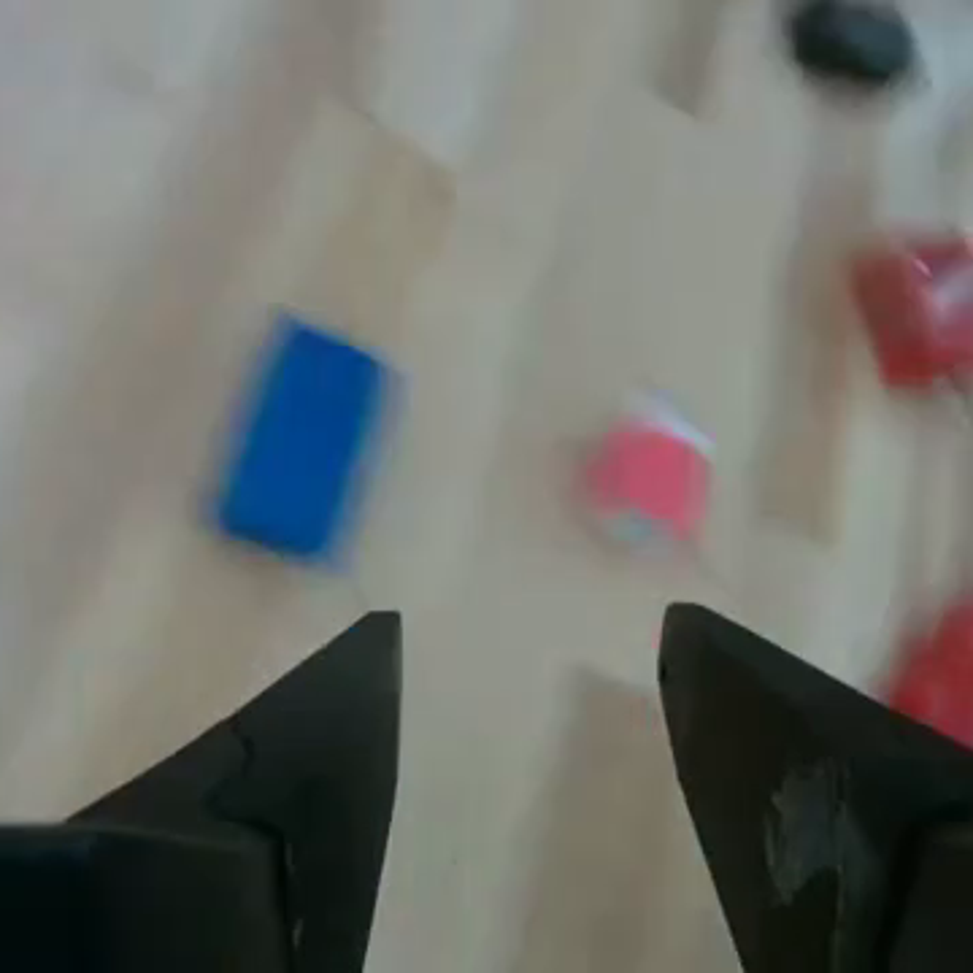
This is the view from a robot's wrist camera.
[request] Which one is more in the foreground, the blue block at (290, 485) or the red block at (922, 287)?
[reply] blue block
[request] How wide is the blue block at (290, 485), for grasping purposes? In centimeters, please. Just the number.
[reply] 3.3
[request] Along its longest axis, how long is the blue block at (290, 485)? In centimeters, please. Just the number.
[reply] 6.3
